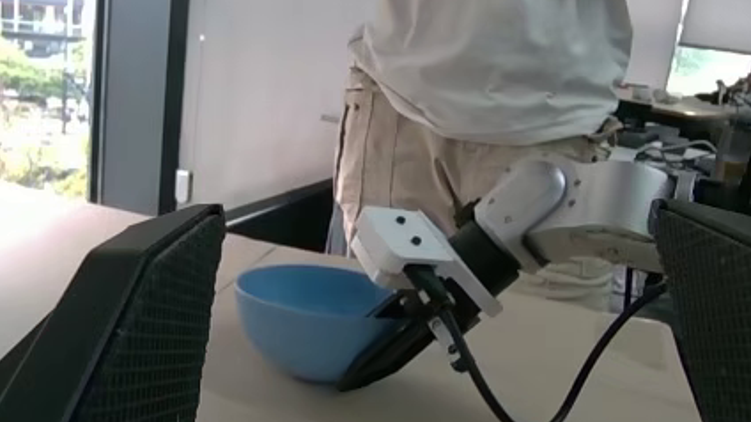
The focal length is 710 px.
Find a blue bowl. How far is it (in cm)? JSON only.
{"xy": [307, 321], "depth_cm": 42.8}
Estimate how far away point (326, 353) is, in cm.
43.4
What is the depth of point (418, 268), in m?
0.41
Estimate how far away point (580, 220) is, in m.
0.41
